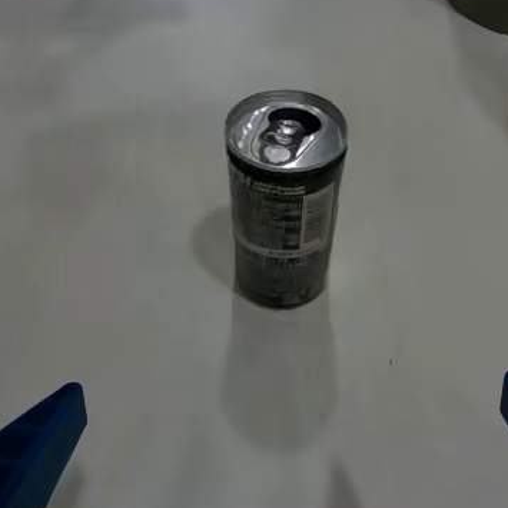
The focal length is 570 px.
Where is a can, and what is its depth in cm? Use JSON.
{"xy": [285, 165], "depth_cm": 21.8}
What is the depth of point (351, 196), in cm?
34.5
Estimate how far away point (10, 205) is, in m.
0.323
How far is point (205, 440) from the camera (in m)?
0.242
